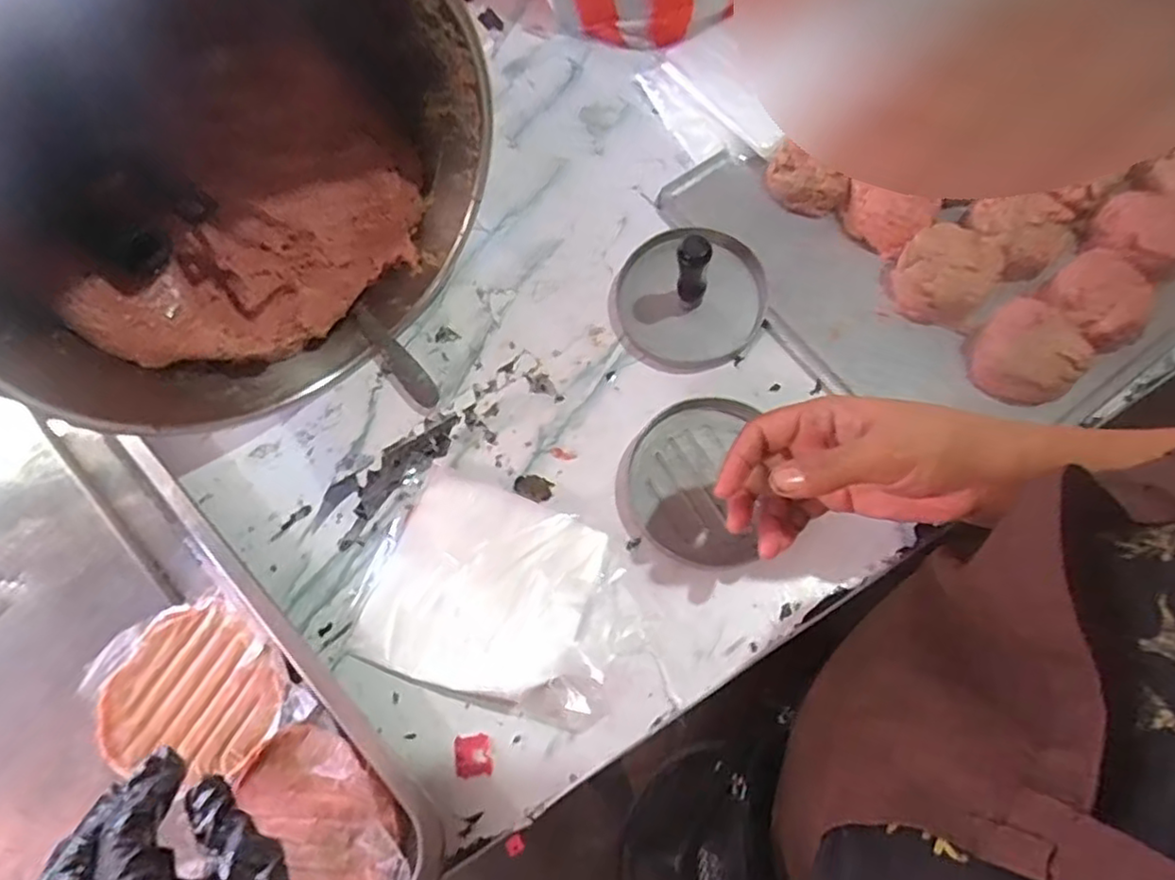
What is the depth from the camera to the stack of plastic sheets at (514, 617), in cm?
42.7
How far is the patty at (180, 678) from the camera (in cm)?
40.4
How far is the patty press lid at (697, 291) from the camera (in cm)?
46.6
